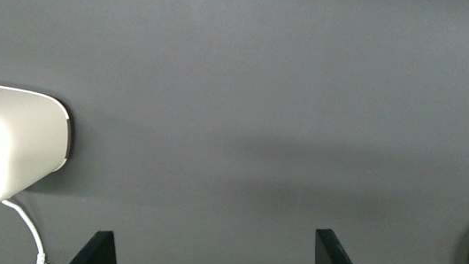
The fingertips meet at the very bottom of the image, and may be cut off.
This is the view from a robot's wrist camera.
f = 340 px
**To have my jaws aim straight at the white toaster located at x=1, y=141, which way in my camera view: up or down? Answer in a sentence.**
The gripper, to aim squarely at the white toaster located at x=1, y=141, must move in the image up.

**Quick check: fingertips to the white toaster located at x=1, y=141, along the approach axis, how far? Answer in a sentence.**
Only counting the approach direction, the white toaster located at x=1, y=141 is forward of the fingertip plane by 26.1 cm.

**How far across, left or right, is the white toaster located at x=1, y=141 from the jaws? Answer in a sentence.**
Lining my fingers up with the white toaster located at x=1, y=141 takes a sideways move of 28.5 cm to the left.

